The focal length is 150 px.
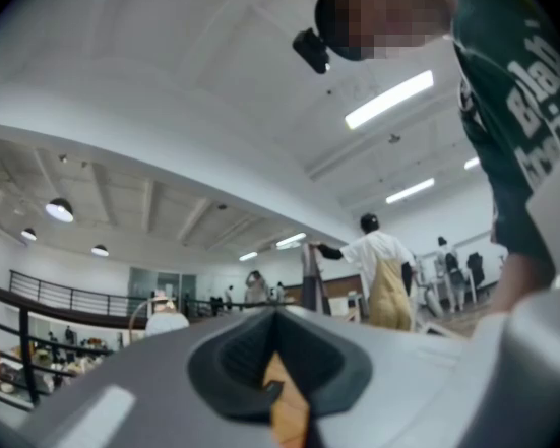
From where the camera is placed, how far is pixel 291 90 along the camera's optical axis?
1.791 m

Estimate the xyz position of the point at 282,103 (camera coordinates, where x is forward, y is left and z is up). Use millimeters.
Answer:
(1952, -48, 1794)

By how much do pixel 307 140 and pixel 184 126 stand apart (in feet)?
6.603

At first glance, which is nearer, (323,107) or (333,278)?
(323,107)

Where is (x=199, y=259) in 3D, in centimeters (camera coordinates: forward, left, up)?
(584.0, 336.7, -148.3)

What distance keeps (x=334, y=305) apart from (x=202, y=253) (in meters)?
5.757

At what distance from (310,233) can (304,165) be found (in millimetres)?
1480

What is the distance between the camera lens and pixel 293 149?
273.7cm

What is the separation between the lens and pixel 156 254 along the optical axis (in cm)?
472.9

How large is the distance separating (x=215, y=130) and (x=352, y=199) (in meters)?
3.631

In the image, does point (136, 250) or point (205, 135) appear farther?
point (136, 250)

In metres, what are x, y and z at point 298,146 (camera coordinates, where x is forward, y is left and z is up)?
(2.684, -0.346, 1.435)

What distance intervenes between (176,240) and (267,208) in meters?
5.528

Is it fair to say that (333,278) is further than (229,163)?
Yes

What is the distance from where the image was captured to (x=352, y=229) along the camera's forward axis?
411.9 cm

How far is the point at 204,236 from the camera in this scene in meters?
5.290

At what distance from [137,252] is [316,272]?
624.0 centimetres

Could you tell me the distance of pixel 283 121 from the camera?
7.292 ft

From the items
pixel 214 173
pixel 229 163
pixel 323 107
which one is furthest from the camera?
pixel 323 107

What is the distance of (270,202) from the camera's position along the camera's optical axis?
1.853 meters

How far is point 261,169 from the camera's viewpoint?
78.58 inches

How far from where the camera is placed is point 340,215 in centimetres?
376.5

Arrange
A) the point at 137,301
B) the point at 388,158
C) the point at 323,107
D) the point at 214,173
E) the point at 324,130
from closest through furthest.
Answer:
the point at 214,173
the point at 323,107
the point at 324,130
the point at 388,158
the point at 137,301
